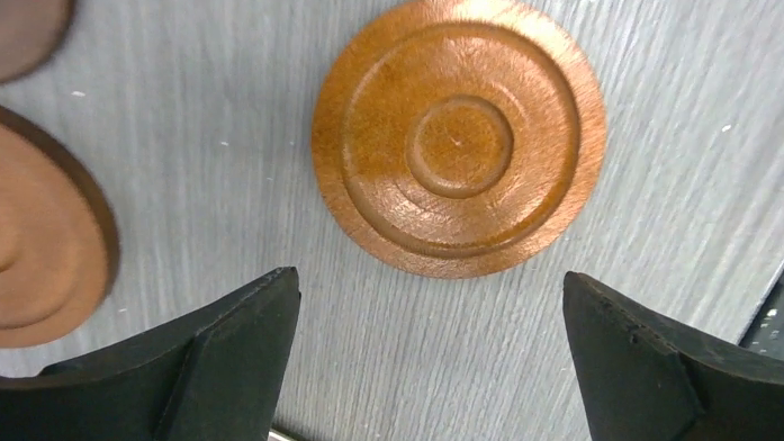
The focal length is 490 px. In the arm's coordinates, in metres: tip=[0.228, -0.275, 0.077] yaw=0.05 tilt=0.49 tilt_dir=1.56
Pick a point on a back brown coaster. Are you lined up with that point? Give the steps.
Back brown coaster: at (38, 226)
Spot straight below the gripper: (426, 220)
Offset right in the picture ≈ -0.153 m
Offset up in the picture ≈ 0.000 m
Picture right, in the arm's axes = (cos(yaw), sin(yaw)) = (cos(0.05), sin(0.05)) = (0.999, 0.050)
Picture up, in the arm's axes = (-sin(yaw), cos(yaw)) = (-0.050, 0.999)
Move = offset right × picture right + offset up × picture up = -0.153 × (0.999, 0.050) + 0.000 × (-0.050, 0.999) = (-0.153, -0.008) m
New position = tip + move = (0.228, -0.275) + (-0.153, -0.008) = (0.075, -0.283) m
Distance to move = √((-0.153)² + (-0.008)²) = 0.153 m
Lined up (within 0.02 m)? 0.153 ≥ 0.02, so no
